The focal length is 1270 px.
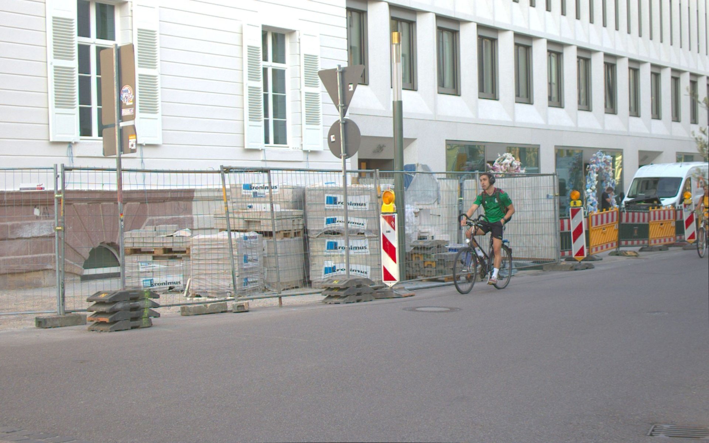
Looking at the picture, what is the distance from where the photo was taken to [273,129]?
27.5 m

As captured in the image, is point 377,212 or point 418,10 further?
point 418,10

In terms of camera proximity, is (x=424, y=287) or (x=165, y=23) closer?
(x=424, y=287)

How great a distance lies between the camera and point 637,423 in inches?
359

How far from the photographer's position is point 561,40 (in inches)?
1675

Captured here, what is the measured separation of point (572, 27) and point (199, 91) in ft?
68.0

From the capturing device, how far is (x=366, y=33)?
1298 inches

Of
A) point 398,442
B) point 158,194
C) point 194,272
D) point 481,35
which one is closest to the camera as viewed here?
point 398,442

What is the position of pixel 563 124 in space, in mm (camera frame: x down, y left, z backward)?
(-3043, -7028, -42147)

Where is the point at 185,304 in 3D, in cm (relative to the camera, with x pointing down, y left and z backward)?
(115, 221, -1671)

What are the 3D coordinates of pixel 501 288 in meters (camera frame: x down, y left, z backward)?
(1.12, -2.36, -20.07)

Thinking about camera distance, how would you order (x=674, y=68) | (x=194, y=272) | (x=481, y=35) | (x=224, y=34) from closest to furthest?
1. (x=194, y=272)
2. (x=224, y=34)
3. (x=481, y=35)
4. (x=674, y=68)

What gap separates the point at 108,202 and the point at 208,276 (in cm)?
429

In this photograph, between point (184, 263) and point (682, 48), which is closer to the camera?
point (184, 263)

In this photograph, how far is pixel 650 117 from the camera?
49923mm

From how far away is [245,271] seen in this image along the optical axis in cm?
1726

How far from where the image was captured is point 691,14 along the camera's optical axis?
53.8 metres

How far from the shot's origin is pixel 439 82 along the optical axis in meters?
35.2

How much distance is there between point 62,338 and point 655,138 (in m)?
39.2

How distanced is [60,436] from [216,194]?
1766 centimetres

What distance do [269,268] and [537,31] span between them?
2228 cm

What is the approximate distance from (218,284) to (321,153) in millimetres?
9822

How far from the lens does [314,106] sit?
2896 cm
